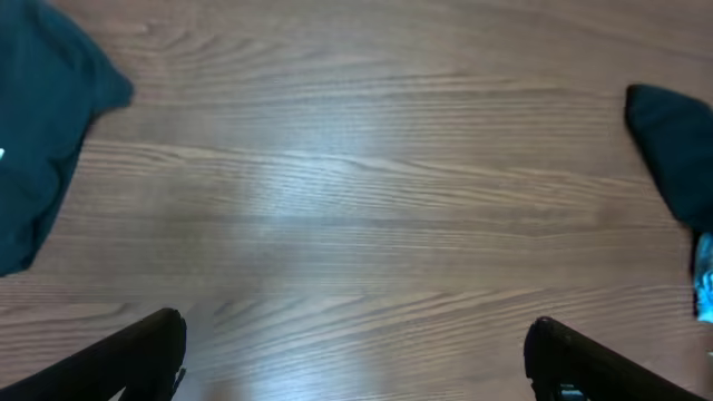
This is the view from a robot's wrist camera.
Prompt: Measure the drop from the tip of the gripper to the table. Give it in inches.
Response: 12.6in.

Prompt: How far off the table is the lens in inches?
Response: 16.2in.

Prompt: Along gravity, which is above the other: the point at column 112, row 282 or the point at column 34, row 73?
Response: The point at column 34, row 73.

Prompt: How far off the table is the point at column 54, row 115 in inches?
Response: 1.5in.

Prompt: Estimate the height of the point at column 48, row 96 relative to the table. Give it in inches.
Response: 1.5in.

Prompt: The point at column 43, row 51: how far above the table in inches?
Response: 1.4in.

